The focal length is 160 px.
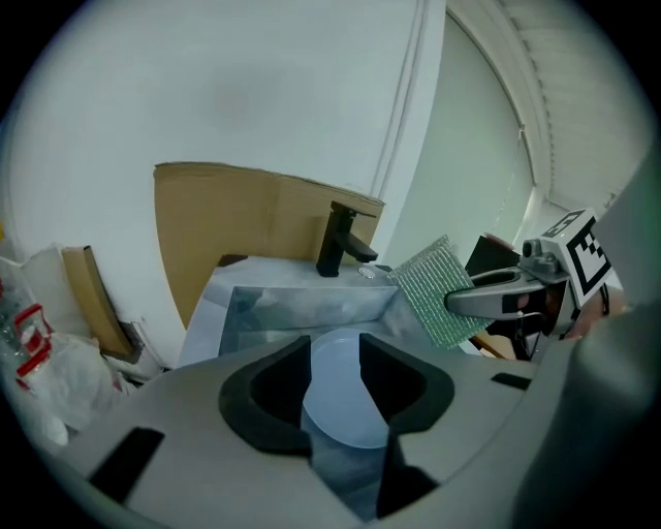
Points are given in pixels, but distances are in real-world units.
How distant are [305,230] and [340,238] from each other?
0.136m

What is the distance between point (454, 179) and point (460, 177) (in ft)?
0.204

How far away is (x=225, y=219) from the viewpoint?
309 mm

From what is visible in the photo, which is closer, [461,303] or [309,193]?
[461,303]

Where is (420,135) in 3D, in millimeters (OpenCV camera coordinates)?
(275, -399, 375)

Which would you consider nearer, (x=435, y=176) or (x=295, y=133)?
(x=295, y=133)

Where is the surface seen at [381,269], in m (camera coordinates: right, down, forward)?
(0.155, 0.024, 0.492)

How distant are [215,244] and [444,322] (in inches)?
18.20

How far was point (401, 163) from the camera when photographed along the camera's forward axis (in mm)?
403

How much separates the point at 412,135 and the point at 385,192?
20.5 cm

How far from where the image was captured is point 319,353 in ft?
0.989

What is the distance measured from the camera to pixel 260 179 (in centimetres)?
30.1

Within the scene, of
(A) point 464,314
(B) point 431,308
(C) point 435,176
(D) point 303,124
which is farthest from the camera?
(C) point 435,176

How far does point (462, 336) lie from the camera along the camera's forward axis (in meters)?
0.141

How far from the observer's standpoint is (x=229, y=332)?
0.208 metres

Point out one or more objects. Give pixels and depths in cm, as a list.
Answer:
- plate [340,398]: 22.9 cm
- flat square [437,289]: 15.9 cm

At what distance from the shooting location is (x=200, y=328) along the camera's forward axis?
162mm

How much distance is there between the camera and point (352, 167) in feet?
1.265
